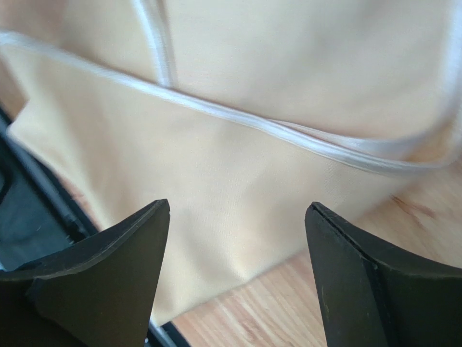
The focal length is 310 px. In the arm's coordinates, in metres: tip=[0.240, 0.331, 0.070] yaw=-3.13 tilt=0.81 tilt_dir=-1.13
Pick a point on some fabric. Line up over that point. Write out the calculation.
Fabric: pixel (342, 77)
Going straight down, the gripper lands at: (270, 186)
Error right in the picture ~ 0.041 m
Error up in the picture ~ 0.064 m
Picture right, in the arm's axes = (cos(yaw), sin(yaw)) = (cos(-3.13), sin(-3.13)) = (-1.000, -0.012)
Picture up, in the arm's axes = (-sin(yaw), cos(yaw)) = (0.012, -1.000)
Move = error right * picture right + error up * picture up = 0.041 * (-1.000, -0.012) + 0.064 * (0.012, -1.000) = (-0.040, -0.064) m
New position = tip + move = (0.240, 0.331) + (-0.040, -0.064) = (0.200, 0.267) m
Distance to move = sqrt((-0.040)**2 + (-0.064)**2) = 0.075 m
Lined up to begin with (within 0.02 m)? 0.075 >= 0.02, so no
